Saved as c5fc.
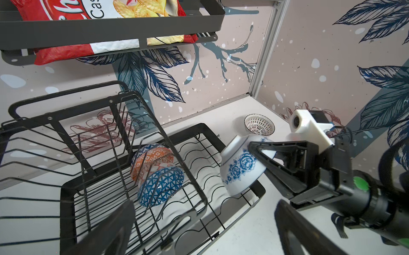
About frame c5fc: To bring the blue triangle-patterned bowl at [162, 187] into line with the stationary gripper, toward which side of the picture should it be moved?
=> Right
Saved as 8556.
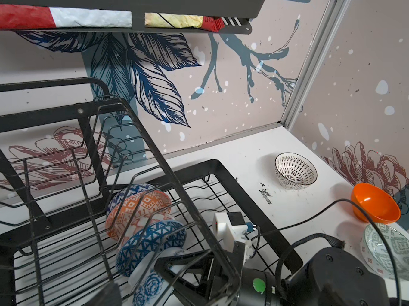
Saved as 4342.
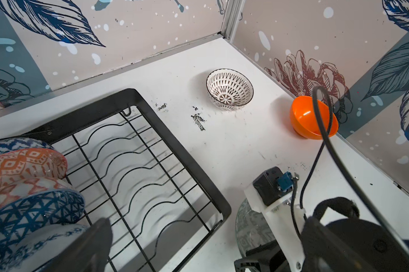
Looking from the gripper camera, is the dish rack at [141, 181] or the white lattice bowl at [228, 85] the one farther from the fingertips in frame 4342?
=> The white lattice bowl
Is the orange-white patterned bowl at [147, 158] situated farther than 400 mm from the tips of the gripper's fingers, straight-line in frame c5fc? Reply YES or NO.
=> NO
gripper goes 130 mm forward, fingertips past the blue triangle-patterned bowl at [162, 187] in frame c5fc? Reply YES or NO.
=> NO
